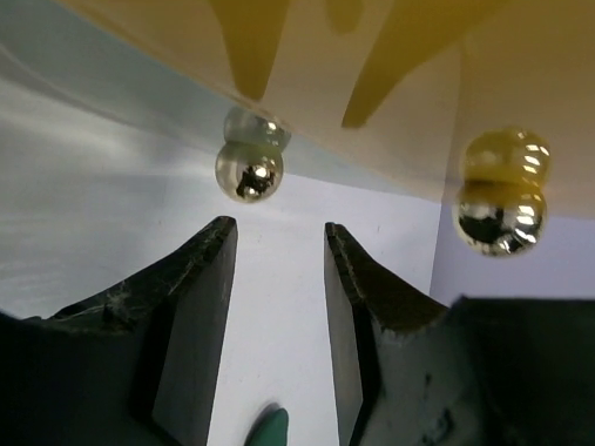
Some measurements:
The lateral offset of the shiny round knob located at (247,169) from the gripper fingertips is 1.0 centimetres left.
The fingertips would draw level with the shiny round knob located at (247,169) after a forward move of 1.5 centimetres.
